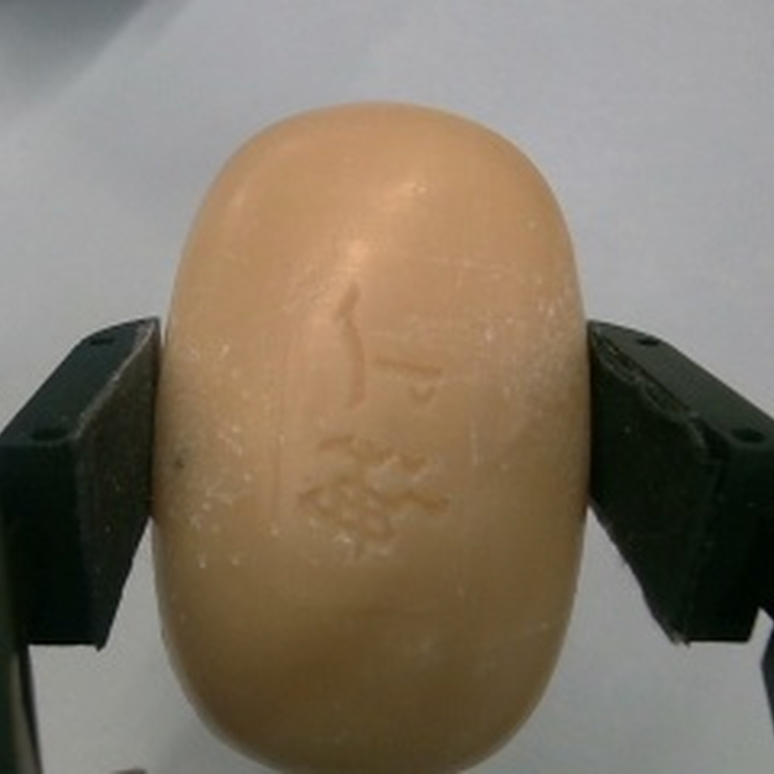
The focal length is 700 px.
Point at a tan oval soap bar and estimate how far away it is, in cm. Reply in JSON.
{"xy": [372, 401], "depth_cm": 8.2}
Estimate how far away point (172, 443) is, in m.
0.092
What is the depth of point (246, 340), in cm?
8.7
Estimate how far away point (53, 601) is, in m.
0.076
